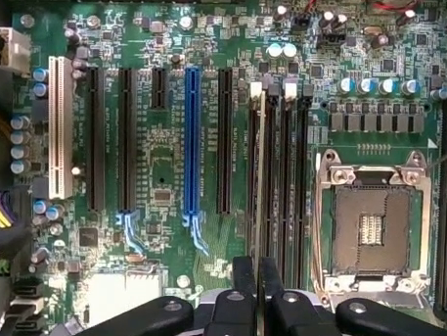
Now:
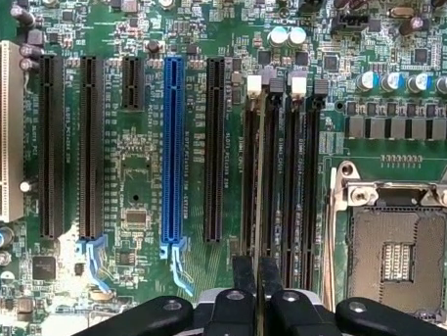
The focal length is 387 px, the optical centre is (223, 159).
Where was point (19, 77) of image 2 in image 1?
[70, 85]
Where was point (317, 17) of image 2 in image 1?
[305, 35]
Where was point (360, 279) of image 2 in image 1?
[341, 243]
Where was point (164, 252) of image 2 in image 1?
[186, 221]
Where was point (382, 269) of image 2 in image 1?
[359, 236]
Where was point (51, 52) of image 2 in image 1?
[94, 64]
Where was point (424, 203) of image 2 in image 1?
[392, 182]
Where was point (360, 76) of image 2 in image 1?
[340, 82]
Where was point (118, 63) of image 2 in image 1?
[148, 72]
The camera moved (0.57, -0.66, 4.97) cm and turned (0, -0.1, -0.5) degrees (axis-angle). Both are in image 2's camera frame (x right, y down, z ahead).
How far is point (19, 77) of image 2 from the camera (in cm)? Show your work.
In image 1: (70, 85)
Lens distortion: small
Without the rotation = (70, 85) rotated by (0, 0.1, 0.5) degrees = (71, 84)
Shift in x = 71 − 19 = 52 px
Pixels from centre = 71 − 223 = -152 px
Depth = (focal length × move right − pixels from centre × move ahead) / shift = (387 × 0.57 − (-152) × 4.97) / 52 = (220.59 − (-755.44)) / 52 = 976.03 / 52 = 18.8 cm
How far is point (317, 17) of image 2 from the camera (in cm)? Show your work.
In image 1: (305, 35)
Lens distortion: small
Without the rotation = (305, 35) rotated by (0, 0.1, 0.5) degrees = (307, 36)
Shift in y = 36 − 17 = 19 px
Pixels from centre = 36 − 159 = -123 px
Depth = (focal length × move down − pixels from centre × move ahead) / shift = (387 × (-0.66) − (-123) × 4.97) / 19 = (-255.42 − (-611.31)) / 19 = 355.89 / 19 = 18.7 cm
